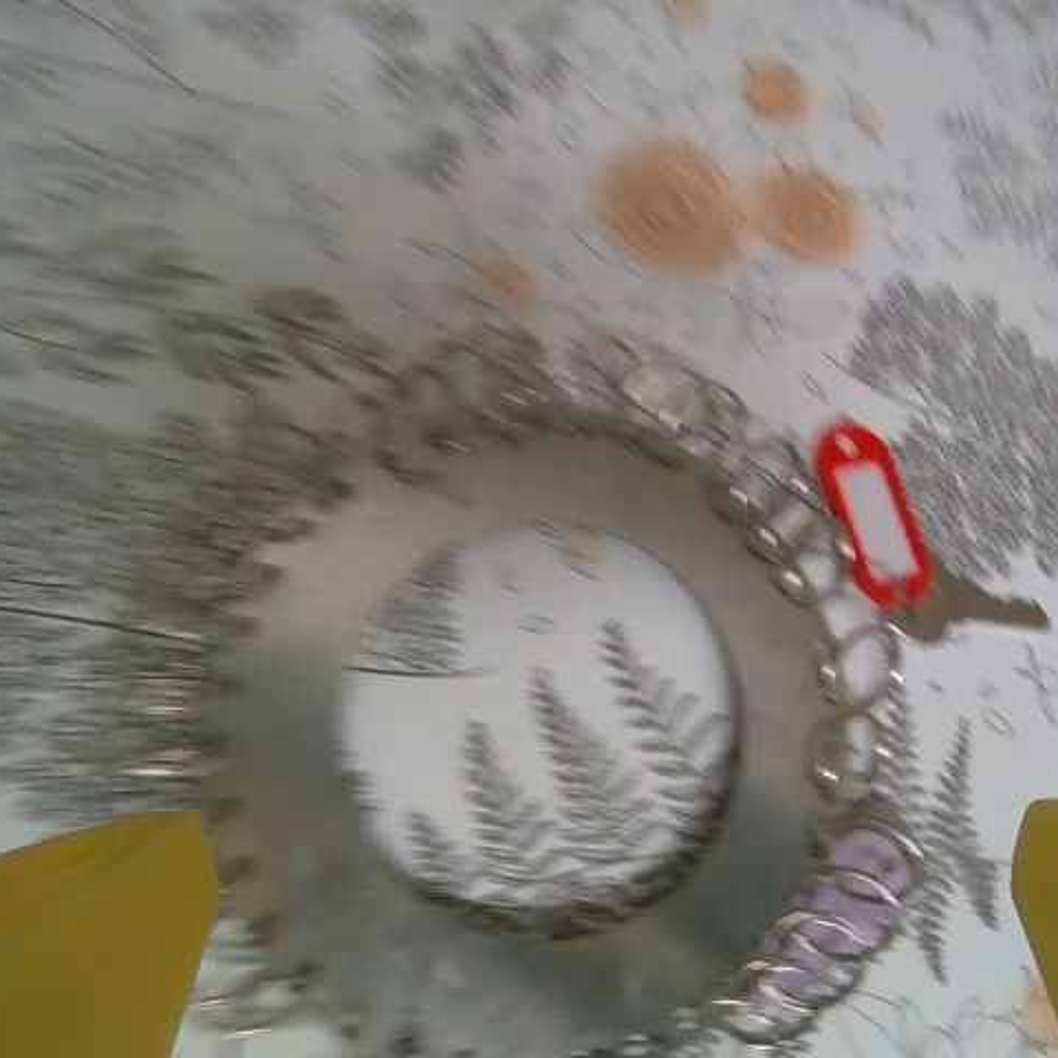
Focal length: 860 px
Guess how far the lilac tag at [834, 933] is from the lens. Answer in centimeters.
19.4 centimeters
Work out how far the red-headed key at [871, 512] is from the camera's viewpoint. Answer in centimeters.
22.2 centimeters
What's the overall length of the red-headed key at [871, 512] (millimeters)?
51 millimeters
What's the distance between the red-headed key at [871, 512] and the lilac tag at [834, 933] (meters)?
0.102 meters
